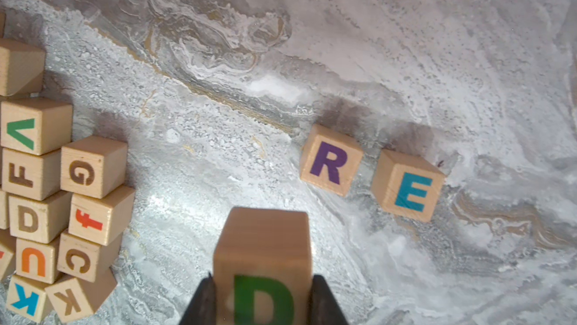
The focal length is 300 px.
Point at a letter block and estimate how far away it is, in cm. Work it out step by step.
Location: (262, 254)
Opposite edges: (213, 274), (311, 280)
Apparent size = √((311 - 213)² + (280 - 274)²) = 98 px
Physical size ≈ 2.8 cm
Distance = focal length · physical size / apparent size = 300 · 2.8 / 98 = 8.6 cm
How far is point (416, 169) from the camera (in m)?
0.170
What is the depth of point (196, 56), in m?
0.203
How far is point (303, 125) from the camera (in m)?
0.203
